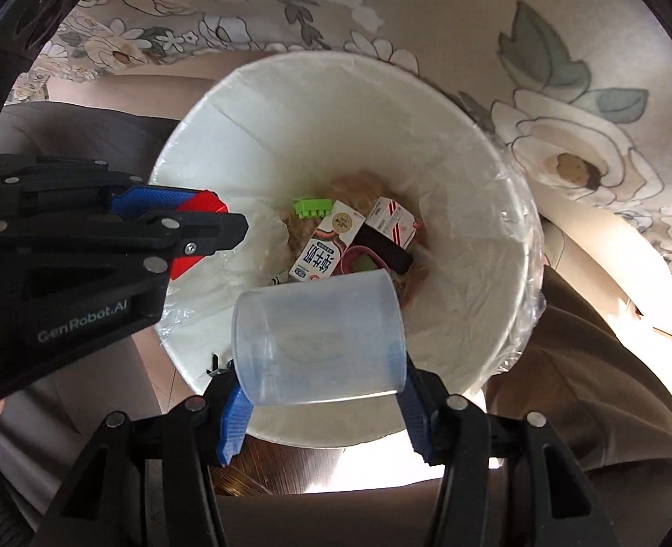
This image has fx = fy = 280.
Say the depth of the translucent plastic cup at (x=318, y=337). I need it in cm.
I'd say 8.6 cm.

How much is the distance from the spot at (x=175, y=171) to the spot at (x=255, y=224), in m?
Close to 0.104 m.

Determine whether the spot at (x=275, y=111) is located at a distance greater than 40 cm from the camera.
No.

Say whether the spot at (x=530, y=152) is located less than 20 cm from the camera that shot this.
Yes.

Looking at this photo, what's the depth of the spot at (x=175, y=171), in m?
I'd estimate 0.171 m.

